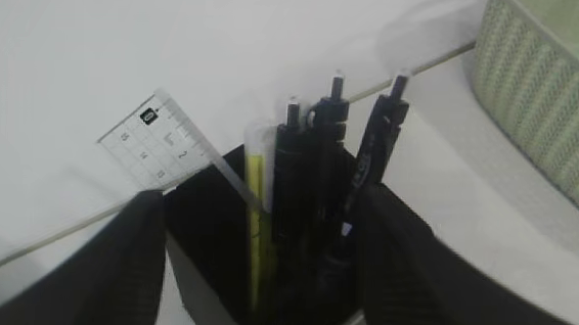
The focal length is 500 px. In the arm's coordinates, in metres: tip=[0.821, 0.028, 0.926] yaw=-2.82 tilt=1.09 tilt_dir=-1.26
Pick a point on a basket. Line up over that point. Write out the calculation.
Basket: pixel (525, 78)
Spot straight below the gripper: (254, 307)
Gap right in the picture ≈ 0.153 m
Gap up in the picture ≈ 0.141 m
Picture right, in the arm's axes = (cos(yaw), sin(yaw)) = (cos(-2.82), sin(-2.82)) = (-0.949, -0.316)
Picture up, in the arm's axes = (-sin(yaw), cos(yaw)) = (0.316, -0.949)
Move = gap right × picture right + gap up × picture up = 0.153 × (-0.949, -0.316) + 0.141 × (0.316, -0.949) = (-0.101, -0.182) m
New position = tip + move = (0.821, 0.028) + (-0.101, -0.182) = (0.720, -0.154) m
Length of the move = √((-0.101)² + (-0.182)²) = 0.208 m
Lined up already (within 0.02 m)? 0.208 ≥ 0.02, so no
